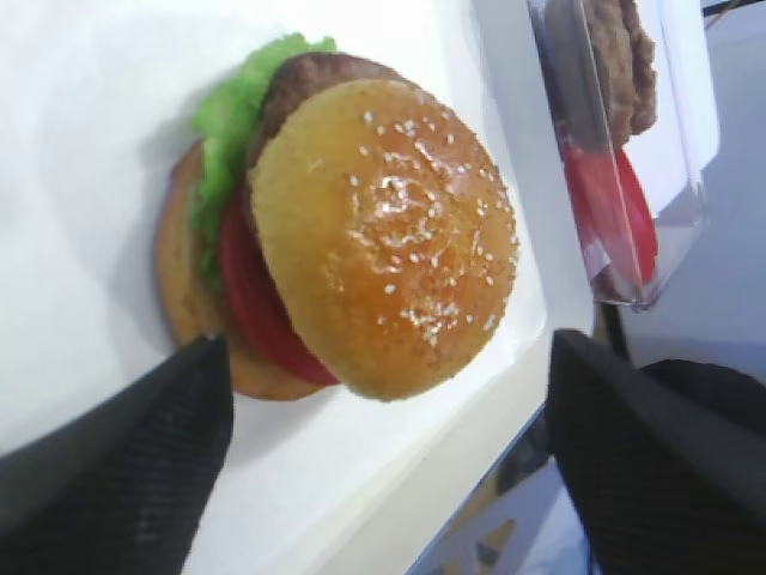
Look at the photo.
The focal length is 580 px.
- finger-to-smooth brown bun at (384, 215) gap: 1.7 inches.
